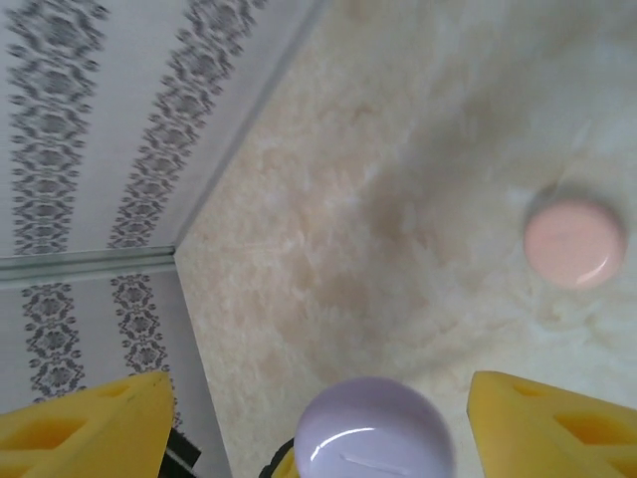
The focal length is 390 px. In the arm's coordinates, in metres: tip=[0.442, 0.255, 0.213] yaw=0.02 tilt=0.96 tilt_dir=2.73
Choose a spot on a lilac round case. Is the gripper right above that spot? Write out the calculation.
Lilac round case: at (373, 433)
Going straight down, the gripper lands at: (593, 286)
Error right in the image: about -0.002 m
Error up in the image: about -0.021 m
Image right, in the arm's axes = (cos(yaw), sin(yaw)) = (cos(0.02), sin(0.02)) = (1.000, 0.020)
Image up, in the arm's axes = (-sin(yaw), cos(yaw)) = (-0.020, 1.000)
Move = error right * image right + error up * image up = -0.002 * (1.000, 0.020) + (-0.021) * (-0.020, 1.000) = (-0.002, -0.021) m
Target = tip + move = (0.442, 0.255) + (-0.002, -0.021) = (0.440, 0.234) m
Distance to move = sqrt((-0.002)^2 + (-0.021)^2) = 0.021 m
Lined up (within 0.02 m)? 0.021 >= 0.02, so no
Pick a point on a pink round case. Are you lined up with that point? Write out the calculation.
Pink round case: at (575, 242)
Going straight down, the gripper lands at: (593, 286)
Error right in the image: about -0.009 m
Error up in the image: about 0.023 m
Image right, in the arm's axes = (cos(yaw), sin(yaw)) = (cos(0.02), sin(0.02)) = (1.000, 0.020)
Image up, in the arm's axes = (-sin(yaw), cos(yaw)) = (-0.020, 1.000)
Move = error right * image right + error up * image up = -0.009 * (1.000, 0.020) + 0.023 * (-0.020, 1.000) = (-0.009, 0.023) m
Target = tip + move = (0.442, 0.255) + (-0.009, 0.023) = (0.433, 0.278) m
Distance to move = sqrt((-0.009)^2 + 0.023^2) = 0.025 m
Lined up (within 0.02 m)? 0.025 >= 0.02, so no
